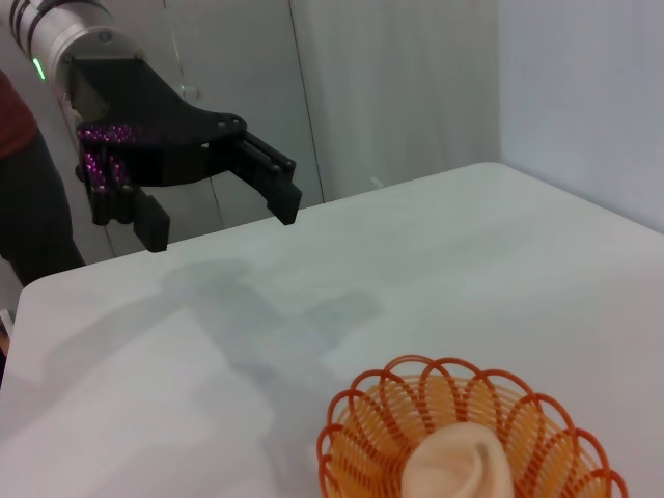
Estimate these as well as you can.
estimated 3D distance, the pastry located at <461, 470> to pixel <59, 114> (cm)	170.1
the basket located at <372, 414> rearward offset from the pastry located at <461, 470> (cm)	6.5
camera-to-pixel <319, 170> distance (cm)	199.2
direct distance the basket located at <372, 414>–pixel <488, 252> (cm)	28.2
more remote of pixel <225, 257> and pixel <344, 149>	pixel <344, 149>
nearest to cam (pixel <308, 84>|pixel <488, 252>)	pixel <488, 252>
